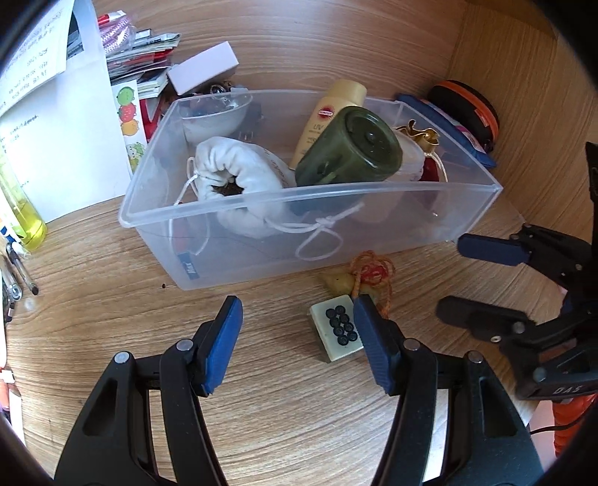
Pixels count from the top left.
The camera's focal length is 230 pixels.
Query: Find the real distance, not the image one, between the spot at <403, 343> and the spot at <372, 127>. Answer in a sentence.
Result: In the real scene, the spot at <403, 343> and the spot at <372, 127> are separated by 101 mm, point to point.
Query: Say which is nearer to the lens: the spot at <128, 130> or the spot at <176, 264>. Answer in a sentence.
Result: Between the spot at <128, 130> and the spot at <176, 264>, the one closer to the camera is the spot at <176, 264>.
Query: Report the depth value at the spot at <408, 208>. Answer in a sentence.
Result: The distance between the lens and the spot at <408, 208> is 123 mm.
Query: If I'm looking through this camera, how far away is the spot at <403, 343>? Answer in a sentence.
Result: The spot at <403, 343> lies at roughly 75 mm from the camera.
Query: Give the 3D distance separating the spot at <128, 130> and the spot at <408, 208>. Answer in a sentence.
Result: The segment joining the spot at <128, 130> and the spot at <408, 208> has a length of 234 mm.
